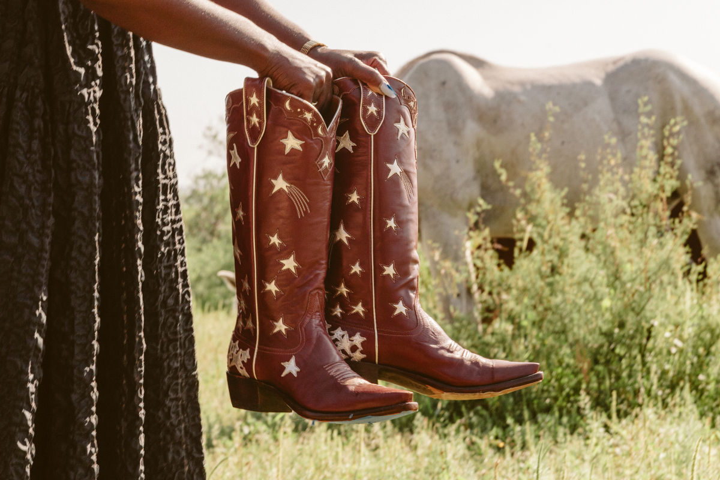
How long is the red leather cowboy boot at pixel column 289, row 266 in reality? In m, please. Number only.
=> 0.42
What is the longest measurement of the boot shaft at pixel column 374, row 220? In m, please. Number only.
=> 0.37
how big is the pair of cowboy boots lengthwise
In m, please. Number only.
=> 0.45
What distance is the boot sole at pixel column 440, row 386 from the camera at? In m, please. Number only.
=> 1.29
